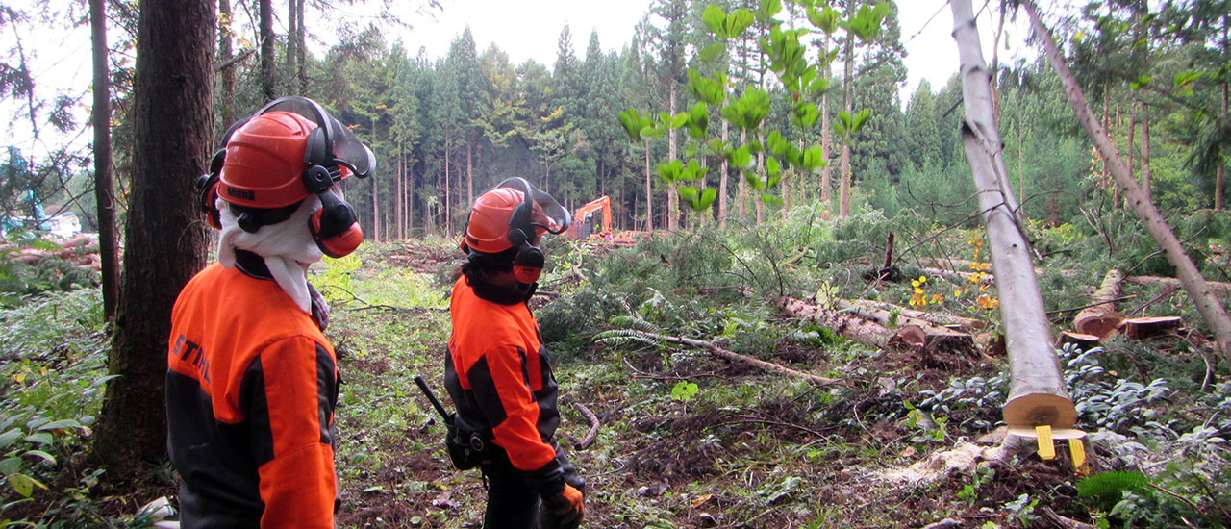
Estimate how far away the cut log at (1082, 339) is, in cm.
519.7
